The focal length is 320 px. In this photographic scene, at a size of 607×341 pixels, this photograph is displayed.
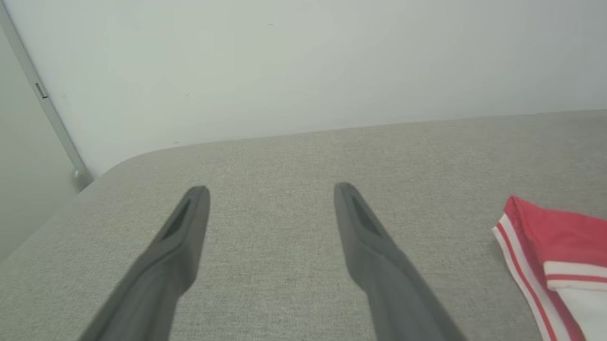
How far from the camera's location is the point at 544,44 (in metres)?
0.601

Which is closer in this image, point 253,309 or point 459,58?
point 253,309

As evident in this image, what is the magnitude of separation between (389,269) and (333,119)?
646 millimetres

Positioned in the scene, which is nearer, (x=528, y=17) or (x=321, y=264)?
(x=321, y=264)

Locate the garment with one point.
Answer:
[604,284]

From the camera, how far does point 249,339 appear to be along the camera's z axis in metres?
0.213

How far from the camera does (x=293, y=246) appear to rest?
278 millimetres

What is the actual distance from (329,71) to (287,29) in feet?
0.387

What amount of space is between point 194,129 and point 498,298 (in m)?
0.686

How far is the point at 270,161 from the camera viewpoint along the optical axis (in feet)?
1.409

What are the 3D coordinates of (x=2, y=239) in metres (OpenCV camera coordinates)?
(-0.628, 0.144, 0.606)

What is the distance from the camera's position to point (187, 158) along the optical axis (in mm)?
484

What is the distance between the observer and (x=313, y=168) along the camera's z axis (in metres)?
0.392

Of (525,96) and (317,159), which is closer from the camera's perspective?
(317,159)

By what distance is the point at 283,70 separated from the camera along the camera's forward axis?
657mm

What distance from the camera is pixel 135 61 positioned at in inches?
26.34

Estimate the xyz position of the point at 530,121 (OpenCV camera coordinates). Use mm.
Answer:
(316, -68, 446)

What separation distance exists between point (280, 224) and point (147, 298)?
24.3 centimetres
